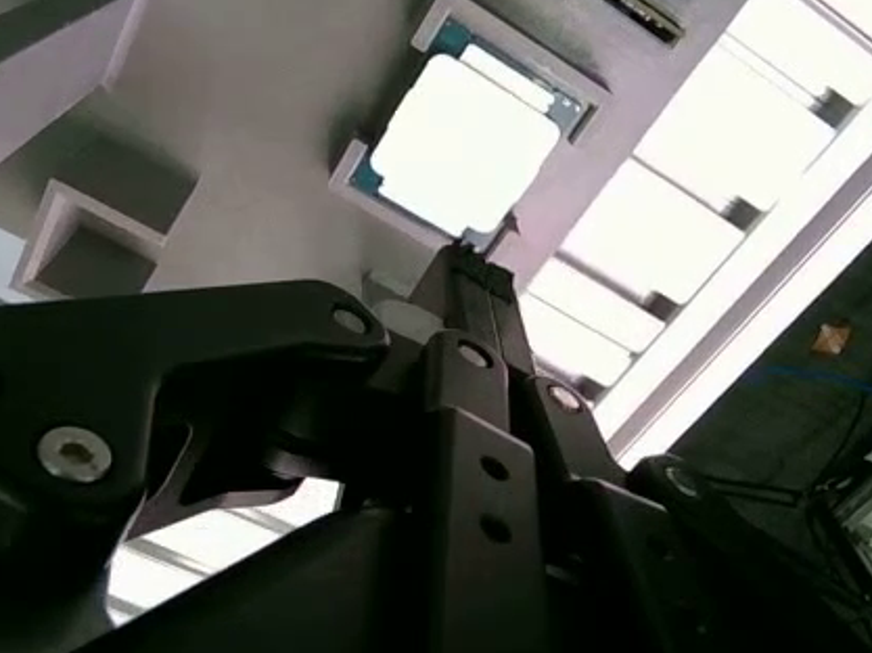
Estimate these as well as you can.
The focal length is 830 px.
[request] Estimate the cpu near (469, 143)'s real width, not how big it looks in the image. Reply in plain English.
[reply] To fit around the cpu near (469, 143), the fingers should spread 4.3 cm.
